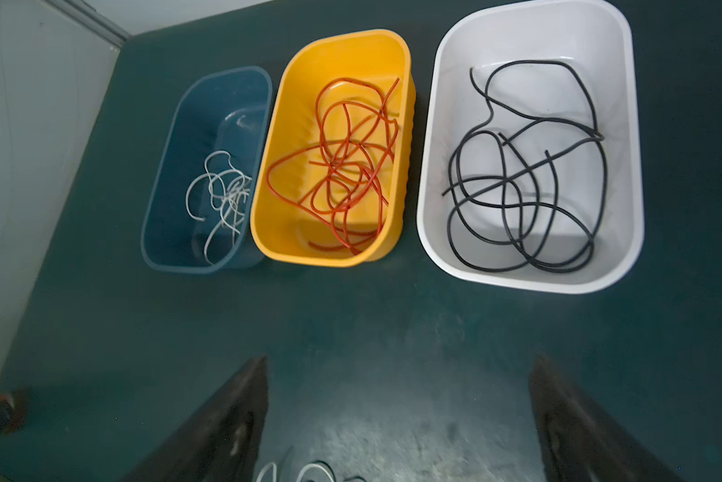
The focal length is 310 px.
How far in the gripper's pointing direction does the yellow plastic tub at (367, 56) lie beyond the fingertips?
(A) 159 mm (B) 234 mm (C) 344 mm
(C) 344 mm
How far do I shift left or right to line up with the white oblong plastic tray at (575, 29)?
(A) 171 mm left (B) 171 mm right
(B) 171 mm right
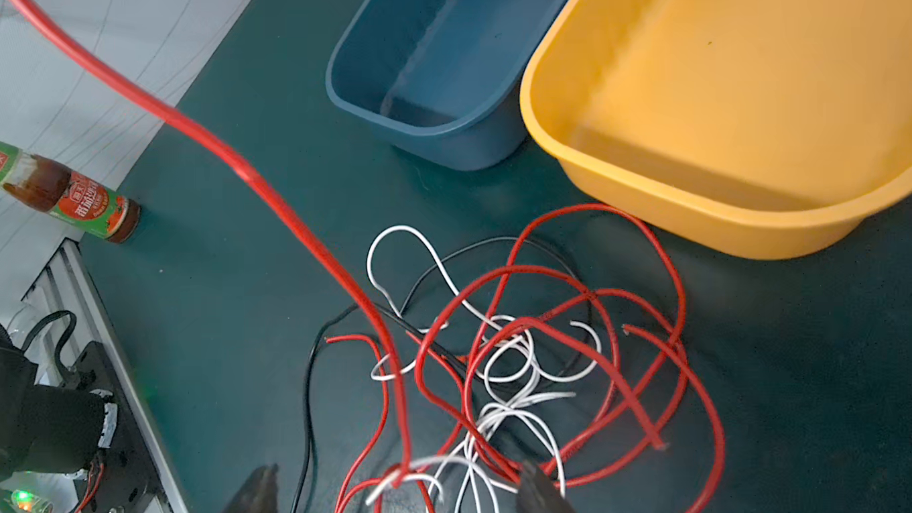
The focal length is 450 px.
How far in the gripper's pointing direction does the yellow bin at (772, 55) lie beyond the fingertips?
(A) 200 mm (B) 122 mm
(A) 200 mm
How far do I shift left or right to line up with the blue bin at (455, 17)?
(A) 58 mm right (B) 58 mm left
(A) 58 mm right
